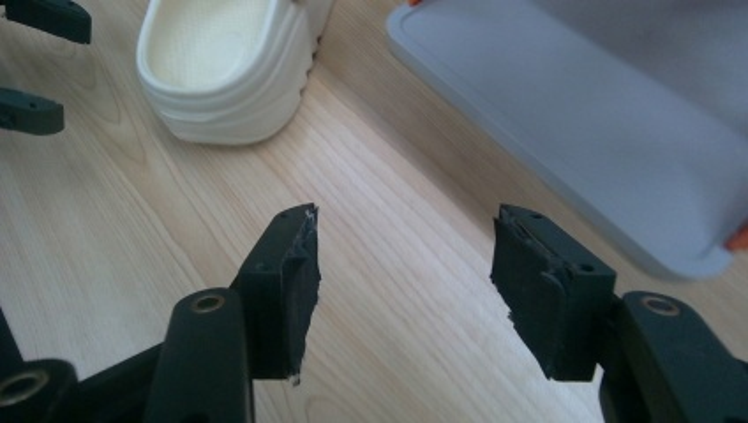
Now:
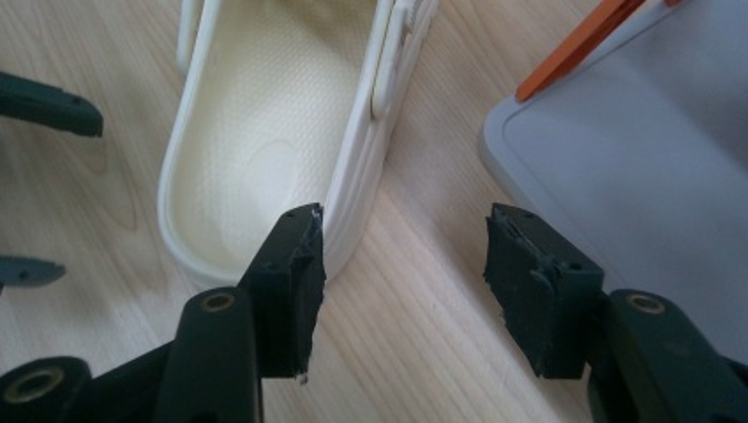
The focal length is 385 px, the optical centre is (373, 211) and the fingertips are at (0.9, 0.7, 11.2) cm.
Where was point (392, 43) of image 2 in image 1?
out of view
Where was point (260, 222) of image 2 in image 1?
[215, 78]
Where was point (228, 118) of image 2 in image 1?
[190, 20]
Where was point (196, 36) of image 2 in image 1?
out of view
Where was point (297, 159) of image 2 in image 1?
[242, 40]
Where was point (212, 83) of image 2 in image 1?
out of view
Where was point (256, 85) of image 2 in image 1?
out of view
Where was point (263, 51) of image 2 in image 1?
out of view
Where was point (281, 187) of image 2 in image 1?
[231, 57]
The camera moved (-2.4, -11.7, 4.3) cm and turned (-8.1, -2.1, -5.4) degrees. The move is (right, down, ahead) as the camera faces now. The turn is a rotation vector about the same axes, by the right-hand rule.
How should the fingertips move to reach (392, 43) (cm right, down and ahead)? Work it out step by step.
In image 1: out of view, so can't triangulate
Estimated depth ≈ 14.0 cm
Right of the camera = (x - centre x) * depth / focal length = (392 - 373) * 14.0 / 385 = 0.7 cm
Down from the camera = (y - centre y) * depth / focal length = (43 - 211) * 14.0 / 385 = -6.1 cm
From the fingertips = (right, down, depth) - fingertips = (0.7, -6.1, 14.0) - (0.9, 0.7, 11.2) = (-0.2, -6.8, 2.8) cm
Between the fingers? no
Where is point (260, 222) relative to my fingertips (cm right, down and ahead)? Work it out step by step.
In image 1: (215, 78)
Lens distortion: small
With the camera's turn undone = (215, 78) rotated by (8.1, 2.1, 5.4) degrees = (238, 1)
Shift in y = 1 - 222 = -221 px
Pixels from centre = 1 - 211 = -210 px
Depth = (focal length * move down - pixels from centre * move ahead) / shift = (385 * (-11.7) - (-210) * 4.3) / (-221) = (-4504.5 - (-903)) / (-221) = -3601.5 / (-221) = 16.3 cm
Right of the camera = (x - centre x) * depth / focal length = (260 - 373) * 16.3 / 385 = -4.8 cm
Down from the camera = (y - centre y) * depth / focal length = (222 - 211) * 16.3 / 385 = 0.5 cm
From the fingertips = (right, down, depth) - fingertips = (-4.8, 0.5, 16.3) - (0.9, 0.7, 11.2) = (-5.7, -0.2, 5.1) cm
Between the fingers? no
